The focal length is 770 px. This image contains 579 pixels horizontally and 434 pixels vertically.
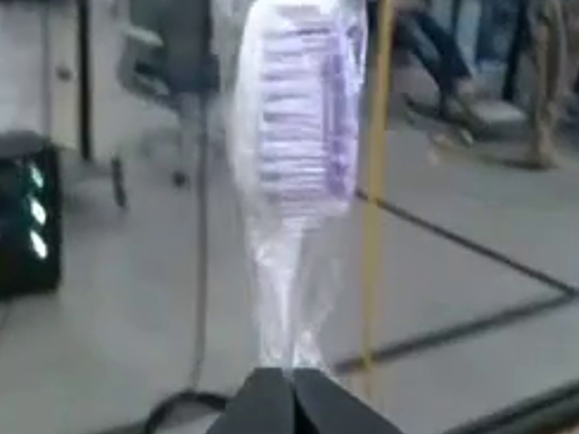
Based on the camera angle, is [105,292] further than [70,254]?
No

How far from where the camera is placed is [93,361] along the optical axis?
203.9cm

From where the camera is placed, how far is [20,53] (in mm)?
3102

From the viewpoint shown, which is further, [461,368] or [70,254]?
[70,254]

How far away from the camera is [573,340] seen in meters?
2.43

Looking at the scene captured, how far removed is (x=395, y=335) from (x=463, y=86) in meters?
2.49

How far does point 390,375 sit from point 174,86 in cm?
177.1

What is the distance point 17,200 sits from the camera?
2.26 m

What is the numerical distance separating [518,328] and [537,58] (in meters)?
2.35

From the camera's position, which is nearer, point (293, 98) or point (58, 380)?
point (293, 98)

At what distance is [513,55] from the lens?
448.6 centimetres

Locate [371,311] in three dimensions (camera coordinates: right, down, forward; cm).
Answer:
(24.4, 29.4, 239.0)

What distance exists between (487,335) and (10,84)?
210.2 cm

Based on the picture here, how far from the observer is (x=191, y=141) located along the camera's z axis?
12.554 feet

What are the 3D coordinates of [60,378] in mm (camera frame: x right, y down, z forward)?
(-602, 423, 1947)

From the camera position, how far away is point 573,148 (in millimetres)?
4525

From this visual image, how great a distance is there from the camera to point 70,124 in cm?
333.9
